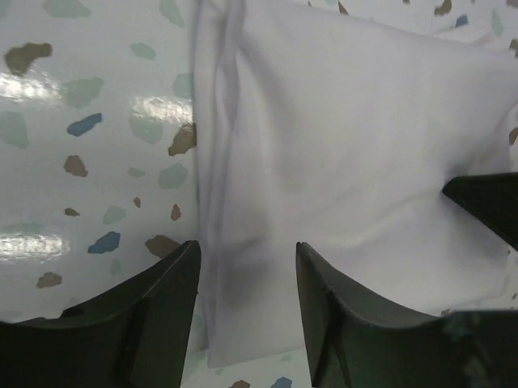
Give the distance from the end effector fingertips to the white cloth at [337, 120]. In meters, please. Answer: ~0.088 m
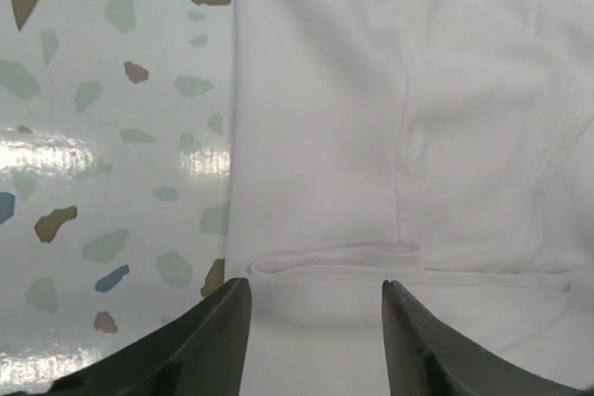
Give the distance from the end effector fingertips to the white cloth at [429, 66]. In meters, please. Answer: ~0.163 m
